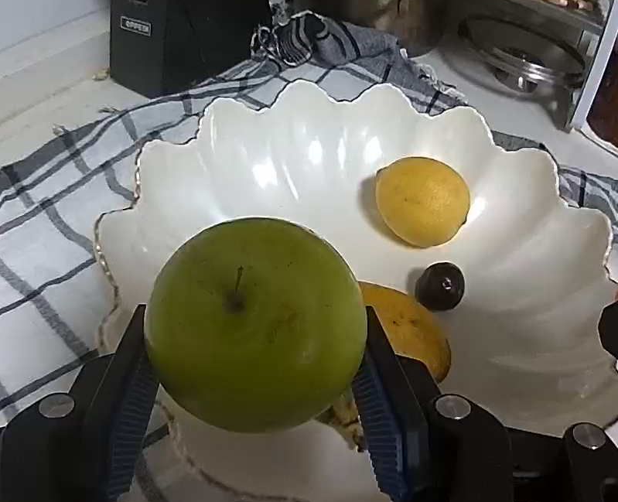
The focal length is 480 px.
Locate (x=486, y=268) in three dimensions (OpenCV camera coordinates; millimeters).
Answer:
(119, 14, 302)

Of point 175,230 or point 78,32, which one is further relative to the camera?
point 78,32

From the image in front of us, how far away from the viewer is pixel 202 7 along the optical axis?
0.376 metres

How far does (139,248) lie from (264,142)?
0.120 m

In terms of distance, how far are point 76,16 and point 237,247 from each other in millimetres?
434

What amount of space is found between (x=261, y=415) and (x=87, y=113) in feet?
1.289

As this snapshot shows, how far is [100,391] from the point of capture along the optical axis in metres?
0.080

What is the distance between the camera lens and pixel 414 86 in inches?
17.56

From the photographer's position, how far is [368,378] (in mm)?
99

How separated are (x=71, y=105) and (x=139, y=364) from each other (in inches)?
15.54

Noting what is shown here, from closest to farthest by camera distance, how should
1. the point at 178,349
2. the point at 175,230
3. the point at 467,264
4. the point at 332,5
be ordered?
the point at 178,349, the point at 175,230, the point at 467,264, the point at 332,5

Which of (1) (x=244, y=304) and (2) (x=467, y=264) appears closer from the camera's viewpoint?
(1) (x=244, y=304)

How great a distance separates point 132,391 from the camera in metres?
0.085

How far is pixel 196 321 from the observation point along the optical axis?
3.50 inches

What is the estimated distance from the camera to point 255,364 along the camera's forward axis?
0.087 m

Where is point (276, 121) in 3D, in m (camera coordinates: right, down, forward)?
(-0.021, -0.087, 0.311)

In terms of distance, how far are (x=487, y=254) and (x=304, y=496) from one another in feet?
0.688

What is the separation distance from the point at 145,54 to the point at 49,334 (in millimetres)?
268

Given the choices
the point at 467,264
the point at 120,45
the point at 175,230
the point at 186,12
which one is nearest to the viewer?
the point at 175,230

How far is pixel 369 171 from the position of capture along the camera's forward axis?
0.336 metres

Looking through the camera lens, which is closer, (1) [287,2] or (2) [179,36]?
(2) [179,36]

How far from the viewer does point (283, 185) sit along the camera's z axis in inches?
12.52

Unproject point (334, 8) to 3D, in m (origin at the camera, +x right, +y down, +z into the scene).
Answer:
(0.034, -0.265, 0.477)
